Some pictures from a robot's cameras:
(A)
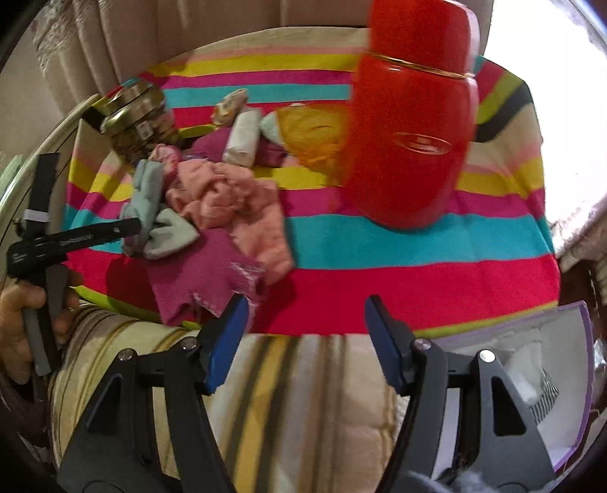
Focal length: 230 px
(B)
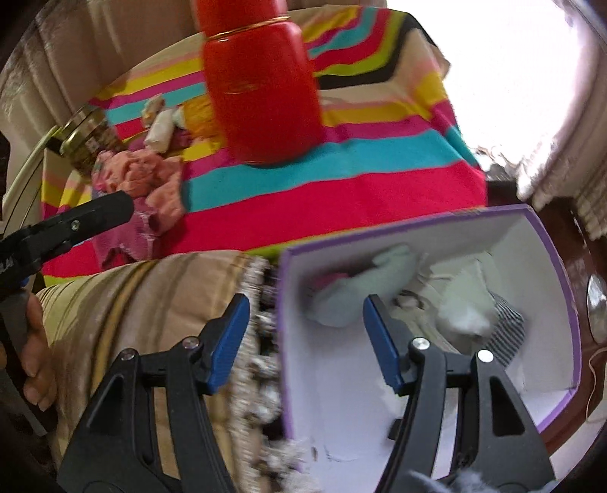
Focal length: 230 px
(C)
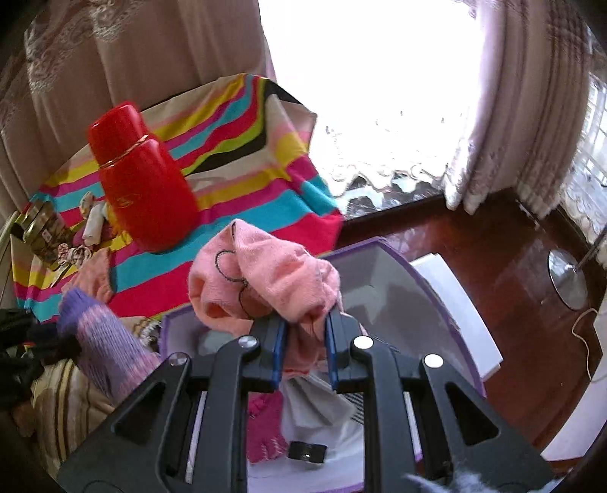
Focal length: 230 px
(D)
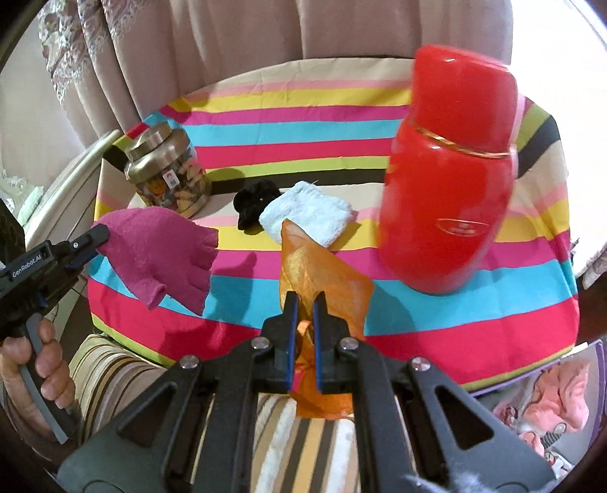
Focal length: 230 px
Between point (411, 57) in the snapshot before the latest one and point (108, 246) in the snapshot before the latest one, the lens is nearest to point (108, 246) in the snapshot before the latest one.
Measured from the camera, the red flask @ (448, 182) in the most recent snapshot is 5.5in away.
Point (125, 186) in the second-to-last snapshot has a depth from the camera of 9.4in.
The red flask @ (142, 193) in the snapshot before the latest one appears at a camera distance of 10.2in.
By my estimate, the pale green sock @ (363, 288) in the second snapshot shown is 9.0in from the camera.
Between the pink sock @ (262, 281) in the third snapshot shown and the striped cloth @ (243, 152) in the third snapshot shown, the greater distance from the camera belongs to the striped cloth.
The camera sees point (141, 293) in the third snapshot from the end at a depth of 5.6in.
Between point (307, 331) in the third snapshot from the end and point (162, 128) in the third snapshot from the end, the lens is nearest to point (307, 331) in the third snapshot from the end.
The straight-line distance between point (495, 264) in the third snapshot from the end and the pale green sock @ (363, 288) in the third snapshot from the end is 8.3in.
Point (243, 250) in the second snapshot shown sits 8.9in from the camera.
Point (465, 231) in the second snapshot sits 8.6in from the camera.
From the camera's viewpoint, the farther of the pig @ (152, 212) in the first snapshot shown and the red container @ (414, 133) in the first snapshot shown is the pig.
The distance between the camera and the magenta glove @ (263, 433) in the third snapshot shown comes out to 8.9in.
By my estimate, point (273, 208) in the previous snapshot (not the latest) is 14.4in from the camera.
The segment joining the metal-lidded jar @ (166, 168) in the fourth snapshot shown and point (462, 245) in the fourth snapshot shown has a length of 15.9in.
